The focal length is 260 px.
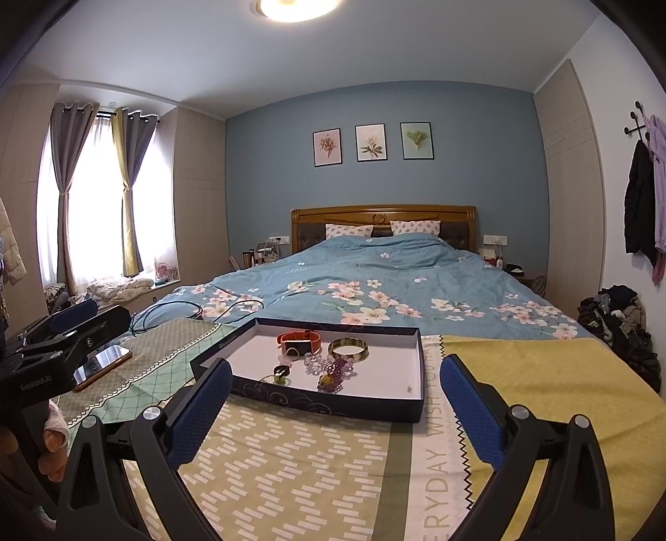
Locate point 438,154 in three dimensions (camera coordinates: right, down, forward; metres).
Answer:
(0.998, -1.127, 2.136)

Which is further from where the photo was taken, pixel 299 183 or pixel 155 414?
pixel 299 183

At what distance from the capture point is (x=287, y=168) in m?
2.63

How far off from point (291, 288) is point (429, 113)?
2233 mm

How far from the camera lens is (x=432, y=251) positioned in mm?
1817

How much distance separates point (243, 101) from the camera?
234.1 cm

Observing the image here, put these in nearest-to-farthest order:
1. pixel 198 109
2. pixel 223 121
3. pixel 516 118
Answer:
1. pixel 516 118
2. pixel 198 109
3. pixel 223 121

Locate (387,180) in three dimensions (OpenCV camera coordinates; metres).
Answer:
(0.519, -0.871, 2.337)

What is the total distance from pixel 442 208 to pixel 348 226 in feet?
2.91

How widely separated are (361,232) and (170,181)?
1.99 meters

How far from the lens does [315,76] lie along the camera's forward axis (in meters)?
2.02

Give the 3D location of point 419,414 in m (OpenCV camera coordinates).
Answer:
(0.087, 0.144, 0.219)

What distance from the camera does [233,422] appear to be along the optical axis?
9.03 inches

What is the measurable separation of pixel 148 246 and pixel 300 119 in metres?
2.13

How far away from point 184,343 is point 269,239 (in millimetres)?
2497

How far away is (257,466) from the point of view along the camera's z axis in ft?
0.56

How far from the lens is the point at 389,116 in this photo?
7.239ft

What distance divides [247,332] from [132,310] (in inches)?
80.64

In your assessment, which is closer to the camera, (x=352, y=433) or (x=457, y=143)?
(x=352, y=433)

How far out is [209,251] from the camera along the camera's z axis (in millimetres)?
2702

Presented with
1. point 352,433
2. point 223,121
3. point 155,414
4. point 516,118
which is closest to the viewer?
point 155,414

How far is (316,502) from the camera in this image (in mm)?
136

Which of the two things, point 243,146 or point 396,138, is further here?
point 243,146
